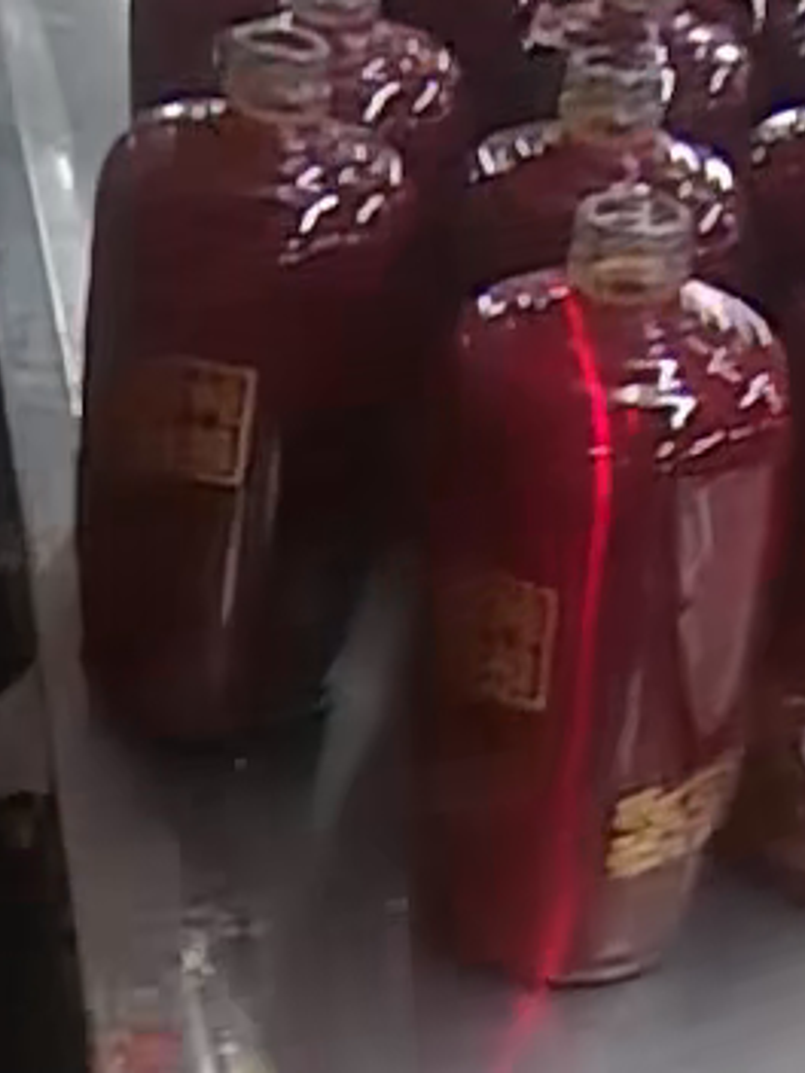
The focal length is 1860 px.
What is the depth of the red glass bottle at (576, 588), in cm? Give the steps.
Endpoints: (630, 196), (576, 986)
Real span: about 18.7 cm
Span in the image = sqrt((630 - 576)^2 + (986 - 196)^2) = 792 px
Depth = focal length * real span / span in the image = 1860 * 18.7 / 792 = 43.9 cm
